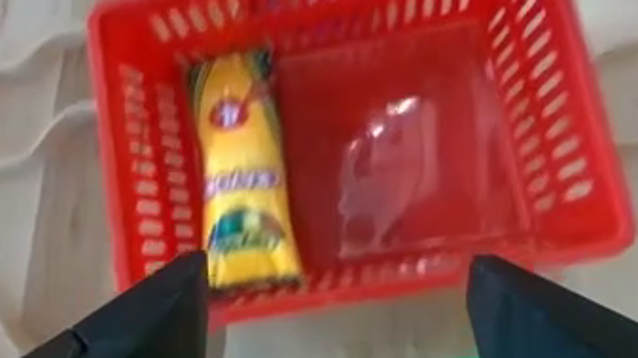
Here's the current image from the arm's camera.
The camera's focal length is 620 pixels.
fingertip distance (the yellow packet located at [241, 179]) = 103mm
